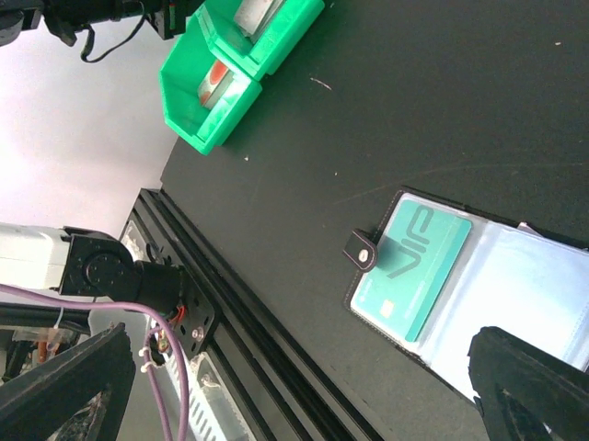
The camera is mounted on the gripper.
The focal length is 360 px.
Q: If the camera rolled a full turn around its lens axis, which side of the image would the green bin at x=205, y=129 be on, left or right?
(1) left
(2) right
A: (1)
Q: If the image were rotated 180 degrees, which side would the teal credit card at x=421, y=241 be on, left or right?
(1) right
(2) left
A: (2)
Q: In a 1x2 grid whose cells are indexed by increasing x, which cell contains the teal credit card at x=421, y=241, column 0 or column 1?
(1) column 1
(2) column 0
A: (1)
